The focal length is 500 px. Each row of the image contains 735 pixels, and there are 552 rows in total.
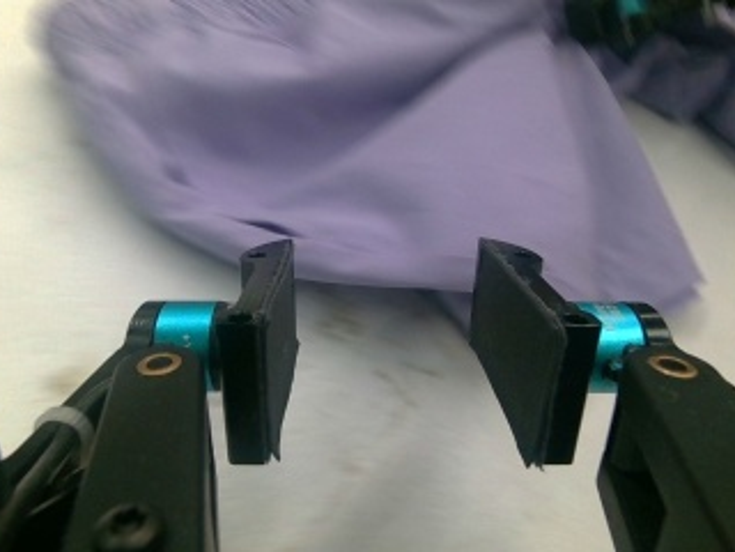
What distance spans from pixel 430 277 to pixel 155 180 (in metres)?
0.096

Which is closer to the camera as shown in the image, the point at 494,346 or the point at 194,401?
the point at 194,401

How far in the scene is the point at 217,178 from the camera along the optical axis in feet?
0.555

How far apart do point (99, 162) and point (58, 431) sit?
14.2 centimetres

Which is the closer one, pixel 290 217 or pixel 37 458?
pixel 37 458

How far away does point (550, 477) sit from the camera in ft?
0.441

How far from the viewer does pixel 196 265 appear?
15.6cm

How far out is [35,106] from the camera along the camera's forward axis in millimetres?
190

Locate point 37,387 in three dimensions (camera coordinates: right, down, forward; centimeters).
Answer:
(-8.5, 2.9, 12.4)

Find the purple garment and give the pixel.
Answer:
(396, 148)

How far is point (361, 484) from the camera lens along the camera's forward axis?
0.408 feet

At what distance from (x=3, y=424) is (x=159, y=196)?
0.259ft

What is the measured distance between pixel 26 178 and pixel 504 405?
17.2cm

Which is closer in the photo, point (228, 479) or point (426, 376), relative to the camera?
point (228, 479)

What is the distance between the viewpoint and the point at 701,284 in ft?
0.620

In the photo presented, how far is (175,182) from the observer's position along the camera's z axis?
0.166 metres

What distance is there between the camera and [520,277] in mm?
91

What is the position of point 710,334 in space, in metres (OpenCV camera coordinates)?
(0.117, 0.020, 0.175)
